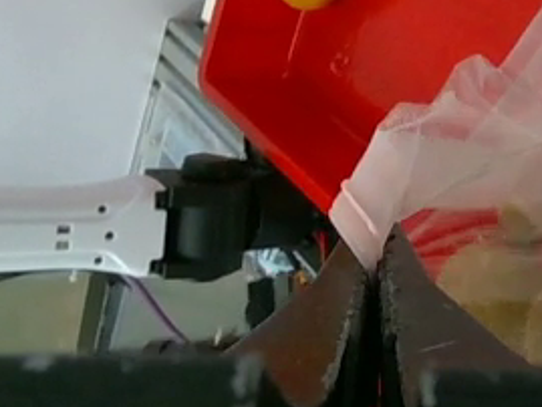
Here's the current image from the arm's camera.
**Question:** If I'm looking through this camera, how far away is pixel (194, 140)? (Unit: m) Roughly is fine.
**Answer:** ~0.82 metres

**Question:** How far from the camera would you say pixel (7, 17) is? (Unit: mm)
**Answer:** ~746 millimetres

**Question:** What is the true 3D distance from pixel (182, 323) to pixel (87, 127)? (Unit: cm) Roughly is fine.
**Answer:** ~23 centimetres

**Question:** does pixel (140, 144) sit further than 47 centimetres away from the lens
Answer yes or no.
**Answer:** Yes

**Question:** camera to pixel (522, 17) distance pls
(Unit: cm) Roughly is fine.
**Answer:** ~47 centimetres

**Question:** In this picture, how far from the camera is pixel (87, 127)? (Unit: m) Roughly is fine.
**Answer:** ~0.85 metres

